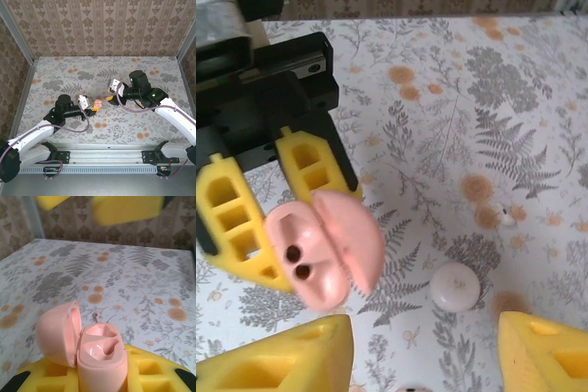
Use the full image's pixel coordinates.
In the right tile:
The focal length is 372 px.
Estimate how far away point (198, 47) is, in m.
0.094
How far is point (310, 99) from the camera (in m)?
0.172
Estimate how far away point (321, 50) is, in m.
0.170
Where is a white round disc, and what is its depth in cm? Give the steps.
Pixel: (454, 286)
Edges: (437, 269), (473, 306)
Apparent size = sqrt((473 - 437)**2 + (306 - 269)**2) = 52 px
Physical size ~ 4.9 cm
Depth = focal length * physical size / apparent size = 372 * 4.9 / 52 = 35.1 cm
